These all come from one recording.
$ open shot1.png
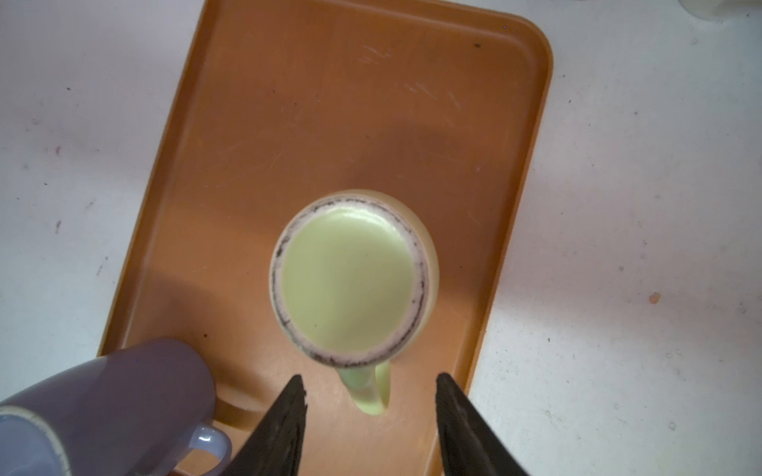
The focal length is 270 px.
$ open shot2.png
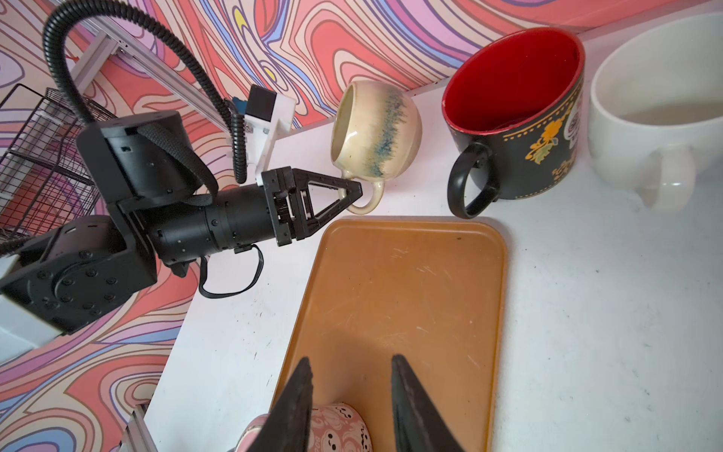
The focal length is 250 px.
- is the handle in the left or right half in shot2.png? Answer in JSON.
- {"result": "right"}
